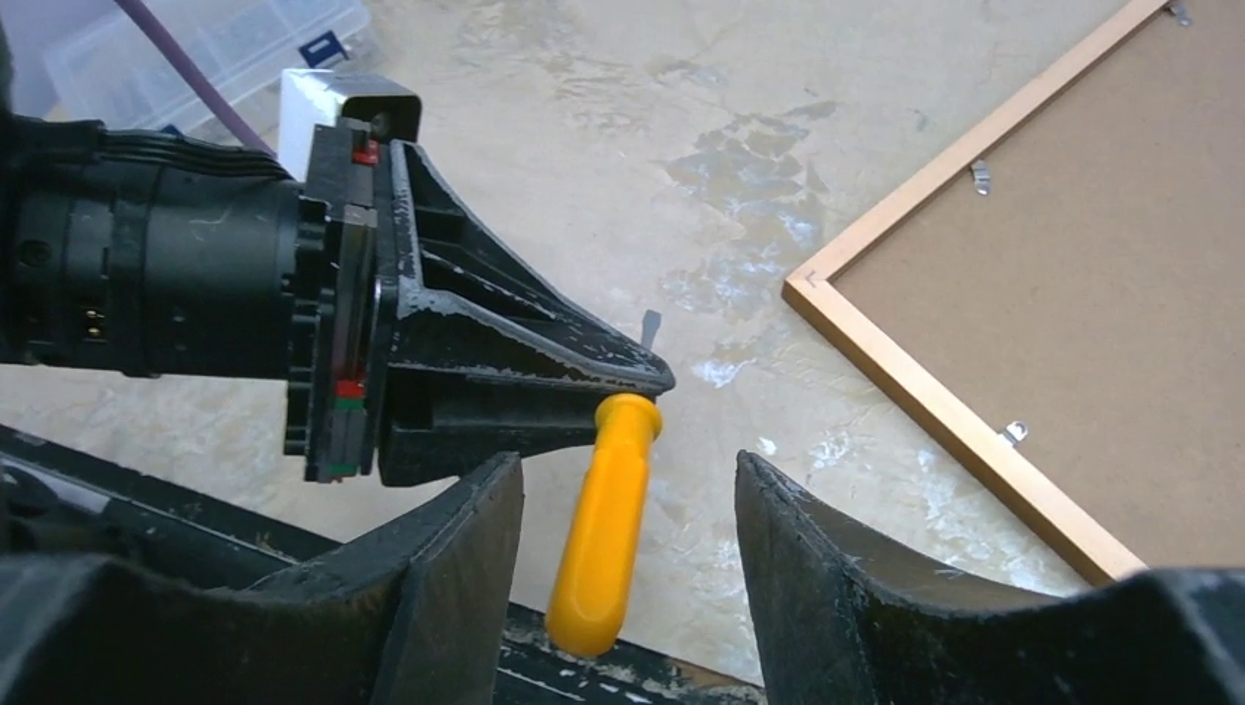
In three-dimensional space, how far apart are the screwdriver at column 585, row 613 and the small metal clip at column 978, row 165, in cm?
35 cm
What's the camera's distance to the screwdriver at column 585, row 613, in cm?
13 cm
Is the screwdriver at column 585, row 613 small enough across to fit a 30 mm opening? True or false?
true
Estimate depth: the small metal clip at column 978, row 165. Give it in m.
0.36 m
